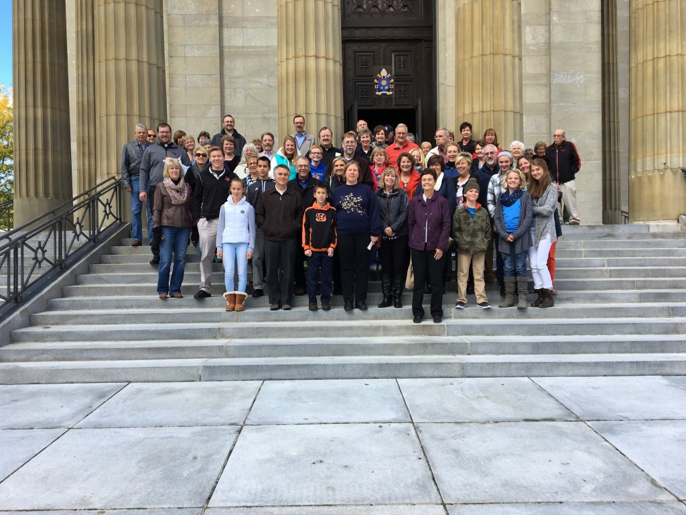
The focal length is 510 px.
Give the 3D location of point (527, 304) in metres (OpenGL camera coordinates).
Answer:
(2.72, -0.69, -7.60)

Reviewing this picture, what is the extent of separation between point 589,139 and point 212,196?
13962 mm

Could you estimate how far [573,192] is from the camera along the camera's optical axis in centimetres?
1126

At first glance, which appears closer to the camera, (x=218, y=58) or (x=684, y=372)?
(x=684, y=372)

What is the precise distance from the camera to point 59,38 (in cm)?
1677

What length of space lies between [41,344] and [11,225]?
142 feet

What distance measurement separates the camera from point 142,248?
9789 millimetres

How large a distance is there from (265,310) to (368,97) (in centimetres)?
1050

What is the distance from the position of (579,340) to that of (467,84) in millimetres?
7567

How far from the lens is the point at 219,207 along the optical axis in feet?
26.6

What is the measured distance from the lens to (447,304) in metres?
7.95

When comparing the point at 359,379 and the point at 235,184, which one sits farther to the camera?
the point at 235,184

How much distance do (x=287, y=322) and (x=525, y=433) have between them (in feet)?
12.8

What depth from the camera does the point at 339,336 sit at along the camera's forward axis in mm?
7129

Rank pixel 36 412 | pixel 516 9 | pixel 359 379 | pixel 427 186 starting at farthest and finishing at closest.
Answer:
pixel 516 9, pixel 427 186, pixel 359 379, pixel 36 412

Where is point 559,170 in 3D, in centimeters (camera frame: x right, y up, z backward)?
(470, 189, -1119)

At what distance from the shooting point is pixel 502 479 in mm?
3621

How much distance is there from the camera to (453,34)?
15.8m

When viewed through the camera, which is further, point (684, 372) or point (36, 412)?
point (684, 372)

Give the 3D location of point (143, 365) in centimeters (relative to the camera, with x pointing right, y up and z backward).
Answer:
(-249, -134, -641)

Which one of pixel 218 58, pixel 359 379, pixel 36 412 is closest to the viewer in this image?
pixel 36 412

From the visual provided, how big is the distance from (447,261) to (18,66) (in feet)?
52.0

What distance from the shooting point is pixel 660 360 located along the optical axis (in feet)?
20.8
